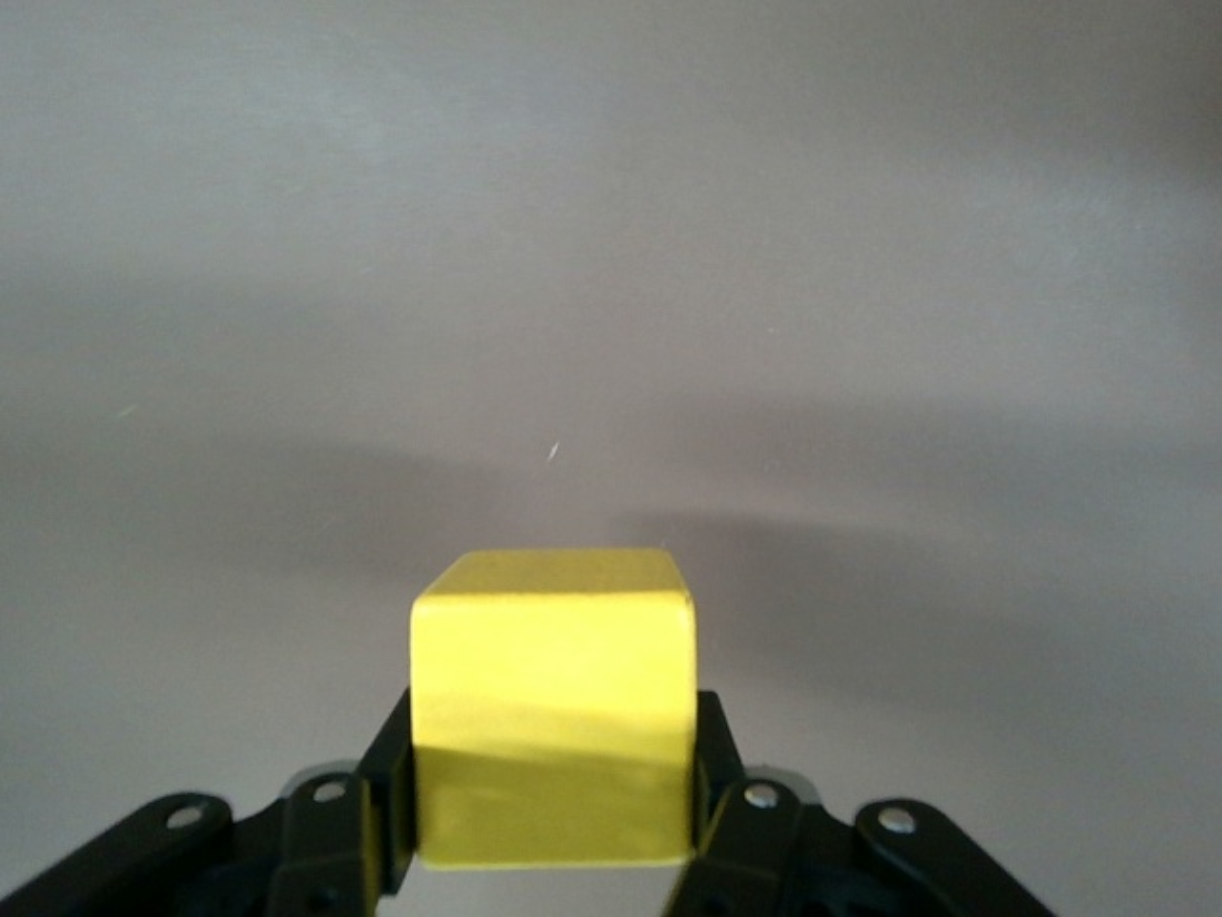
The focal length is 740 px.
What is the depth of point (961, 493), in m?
0.27
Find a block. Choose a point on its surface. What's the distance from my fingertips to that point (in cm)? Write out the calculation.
Where the fingertips would meet: pixel (567, 730), depth ≈ 16.4 cm
Block: pixel (554, 658), depth ≈ 13.8 cm
Ahead = object depth − fingertip depth = 13.8 − 16.4 = -2.6 cm
Right of the fingertips ≈ -0.1 cm
Down from the fingertips ≈ -2.3 cm
Straight-line distance = √(ahead² + right² + down²) = √((-2.6)² + (-0.1)² + (-2.3)²) = 3.5 cm
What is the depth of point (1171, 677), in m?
0.28
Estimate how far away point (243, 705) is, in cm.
31.8
